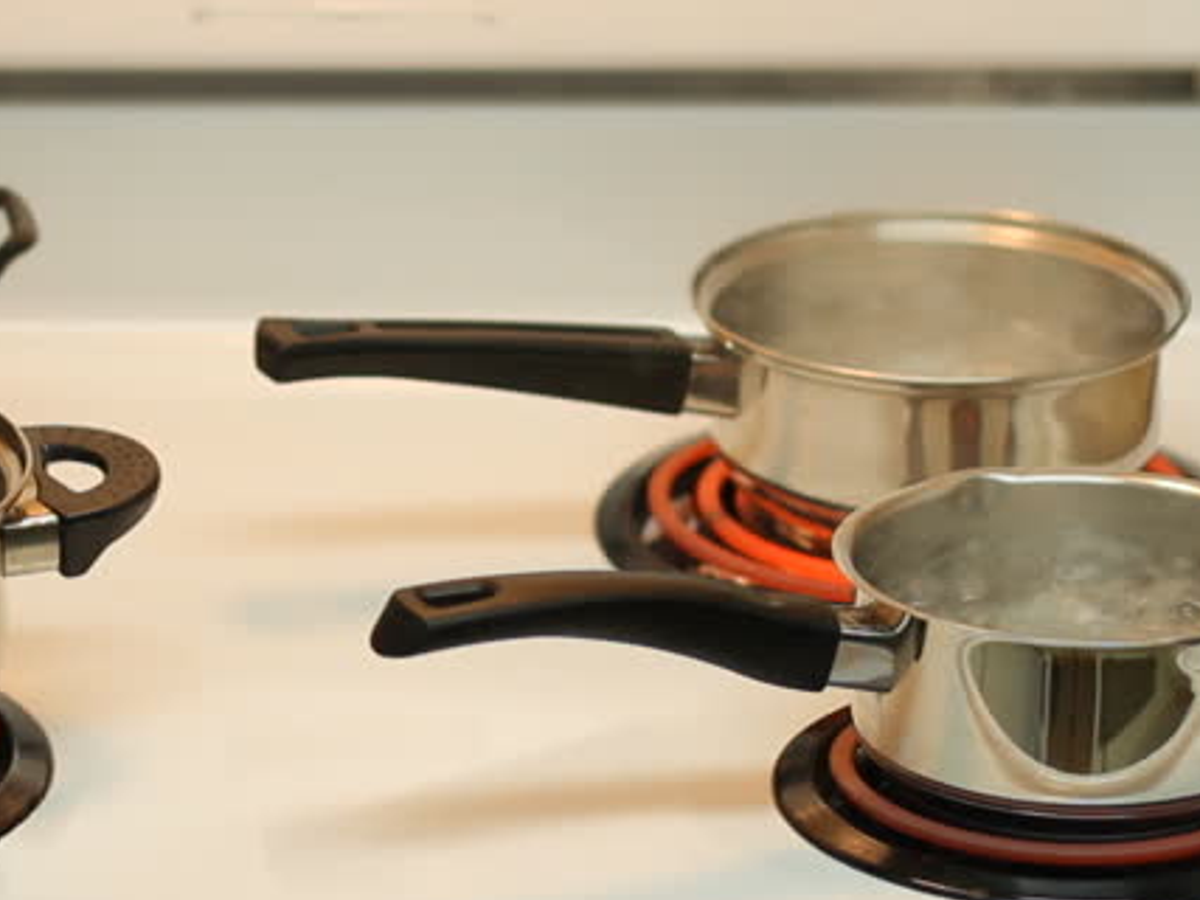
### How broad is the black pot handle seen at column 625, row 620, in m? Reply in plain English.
I'd put it at 0.02 metres.

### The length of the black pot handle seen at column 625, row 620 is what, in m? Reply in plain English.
It's 0.14 metres long.

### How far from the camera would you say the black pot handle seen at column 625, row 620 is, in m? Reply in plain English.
Maybe 1.48 metres.

